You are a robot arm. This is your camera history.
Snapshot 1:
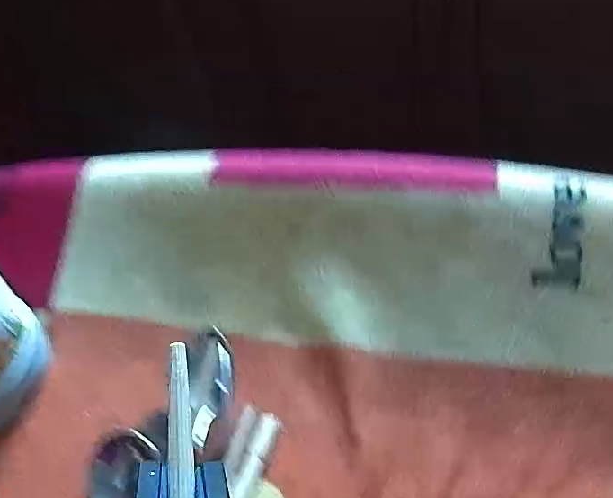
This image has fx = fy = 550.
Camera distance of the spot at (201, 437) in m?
0.235m
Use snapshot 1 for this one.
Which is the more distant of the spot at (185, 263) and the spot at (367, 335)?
the spot at (185, 263)
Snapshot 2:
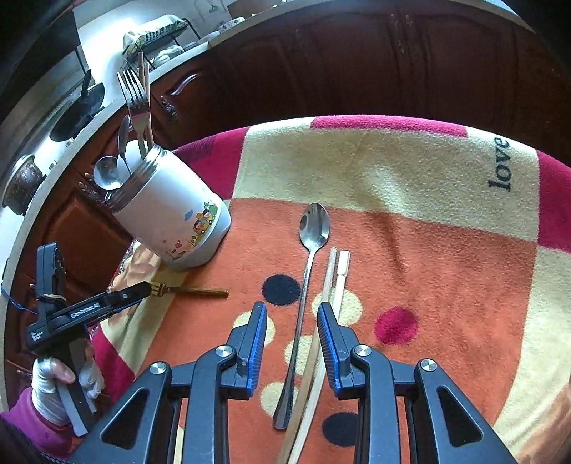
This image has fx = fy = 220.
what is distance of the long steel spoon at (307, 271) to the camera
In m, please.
0.186m
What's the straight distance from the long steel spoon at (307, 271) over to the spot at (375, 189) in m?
0.094m
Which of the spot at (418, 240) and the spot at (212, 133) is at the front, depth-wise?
the spot at (418, 240)
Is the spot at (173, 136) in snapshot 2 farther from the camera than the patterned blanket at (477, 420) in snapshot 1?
yes
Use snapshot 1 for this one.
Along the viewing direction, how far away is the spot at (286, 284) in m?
0.292m
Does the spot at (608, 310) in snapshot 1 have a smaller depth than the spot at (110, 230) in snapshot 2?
yes
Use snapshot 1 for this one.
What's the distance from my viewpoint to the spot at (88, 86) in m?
1.130m
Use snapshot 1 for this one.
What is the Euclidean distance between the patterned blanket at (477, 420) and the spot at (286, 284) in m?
0.120m
